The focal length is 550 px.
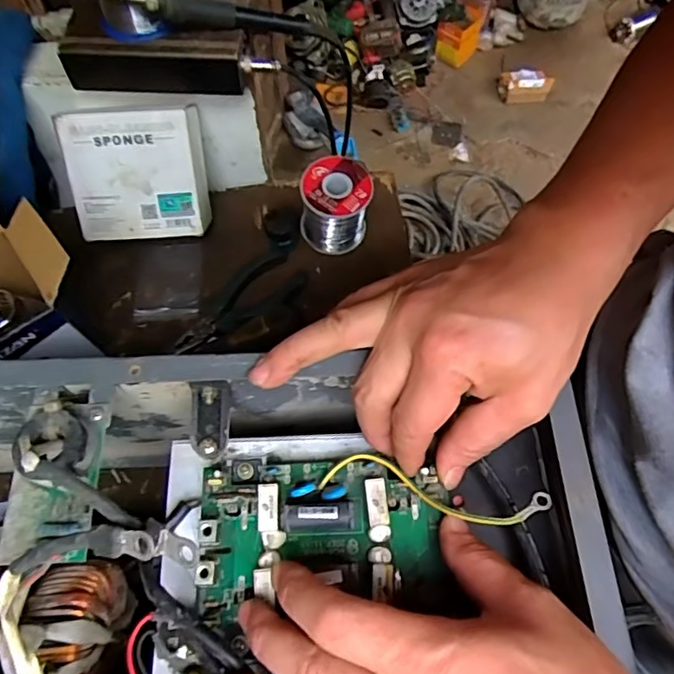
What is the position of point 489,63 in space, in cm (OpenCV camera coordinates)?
(35.6, -64.0, 127.9)

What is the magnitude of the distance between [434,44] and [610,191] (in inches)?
44.15

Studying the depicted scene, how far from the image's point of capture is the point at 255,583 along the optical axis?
250 mm

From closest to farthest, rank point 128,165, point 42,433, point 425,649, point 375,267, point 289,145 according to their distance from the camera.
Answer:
point 425,649 < point 42,433 < point 128,165 < point 375,267 < point 289,145

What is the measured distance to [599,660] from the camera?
0.190 metres

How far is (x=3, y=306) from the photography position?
38.3 centimetres

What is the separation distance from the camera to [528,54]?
129.6 centimetres

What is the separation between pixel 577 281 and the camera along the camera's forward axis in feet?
0.782

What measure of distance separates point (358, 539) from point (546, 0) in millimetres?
1330

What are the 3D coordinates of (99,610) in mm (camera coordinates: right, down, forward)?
(-121, 139, 278)

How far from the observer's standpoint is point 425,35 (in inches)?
46.80

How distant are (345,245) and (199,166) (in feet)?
0.468

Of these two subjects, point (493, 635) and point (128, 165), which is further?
point (128, 165)

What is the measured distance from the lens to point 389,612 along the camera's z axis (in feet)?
0.651

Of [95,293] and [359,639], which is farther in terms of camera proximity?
[95,293]

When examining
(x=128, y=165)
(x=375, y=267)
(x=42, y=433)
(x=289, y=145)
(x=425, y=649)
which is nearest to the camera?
(x=425, y=649)

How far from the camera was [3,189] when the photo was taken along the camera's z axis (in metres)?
0.450

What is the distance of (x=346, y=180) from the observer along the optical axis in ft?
1.527

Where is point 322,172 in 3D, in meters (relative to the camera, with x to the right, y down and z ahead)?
(-0.012, -0.139, 0.463)

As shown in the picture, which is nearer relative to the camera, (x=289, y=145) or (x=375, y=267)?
(x=375, y=267)

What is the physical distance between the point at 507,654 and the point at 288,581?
85 mm

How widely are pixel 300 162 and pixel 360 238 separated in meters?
0.788

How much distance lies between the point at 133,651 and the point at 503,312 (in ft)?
0.674
